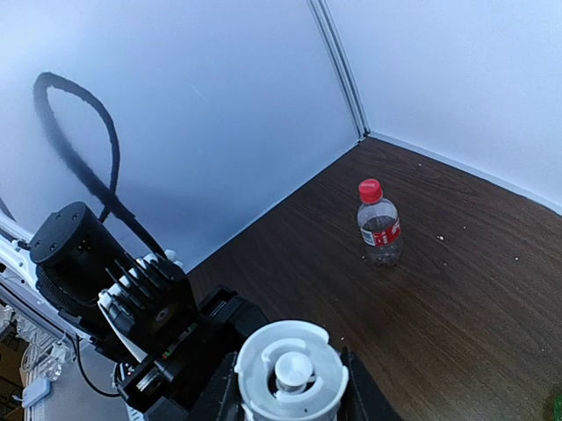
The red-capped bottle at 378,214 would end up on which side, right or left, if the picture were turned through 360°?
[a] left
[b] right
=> b
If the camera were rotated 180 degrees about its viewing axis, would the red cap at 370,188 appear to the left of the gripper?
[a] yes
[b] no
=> a
